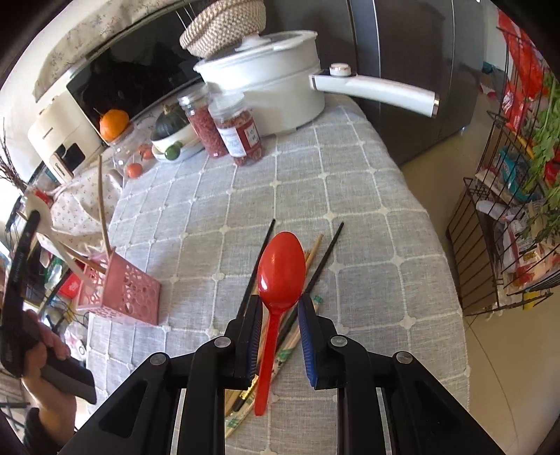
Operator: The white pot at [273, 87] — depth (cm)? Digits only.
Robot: 27.0
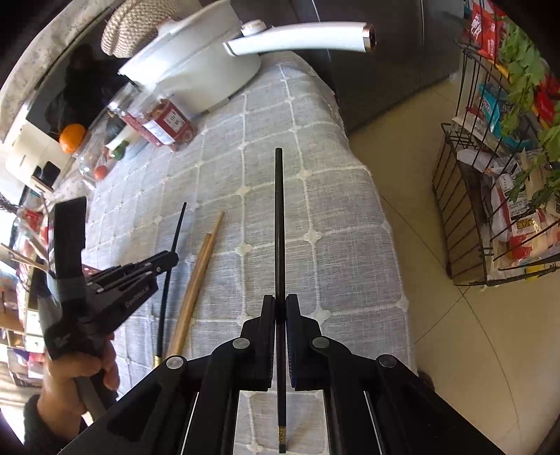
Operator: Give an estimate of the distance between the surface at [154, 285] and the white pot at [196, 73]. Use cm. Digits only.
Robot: 30.2
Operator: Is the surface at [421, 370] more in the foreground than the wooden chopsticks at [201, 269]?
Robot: no
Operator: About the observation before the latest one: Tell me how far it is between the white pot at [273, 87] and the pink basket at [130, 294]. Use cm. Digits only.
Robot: 35.6
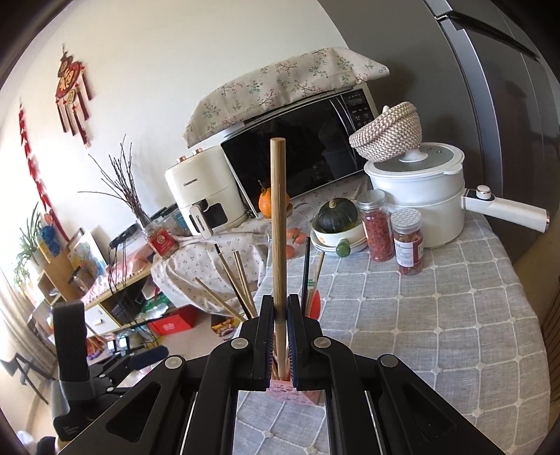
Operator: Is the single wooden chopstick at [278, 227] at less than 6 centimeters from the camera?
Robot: no
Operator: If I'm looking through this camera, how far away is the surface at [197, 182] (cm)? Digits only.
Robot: 63.1
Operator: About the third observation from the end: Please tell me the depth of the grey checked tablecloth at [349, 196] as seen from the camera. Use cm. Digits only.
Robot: 26.9
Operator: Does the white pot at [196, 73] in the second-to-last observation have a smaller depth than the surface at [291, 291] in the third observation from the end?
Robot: no
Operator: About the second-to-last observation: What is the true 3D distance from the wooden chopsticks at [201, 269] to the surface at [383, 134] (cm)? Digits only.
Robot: 60.9
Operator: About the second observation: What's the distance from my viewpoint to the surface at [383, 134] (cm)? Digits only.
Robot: 52.5
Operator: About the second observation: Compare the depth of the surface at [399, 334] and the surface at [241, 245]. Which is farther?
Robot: surface at [241, 245]
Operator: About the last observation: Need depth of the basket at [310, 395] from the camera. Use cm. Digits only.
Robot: 23.4
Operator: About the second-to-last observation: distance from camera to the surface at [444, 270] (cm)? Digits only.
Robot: 39.6
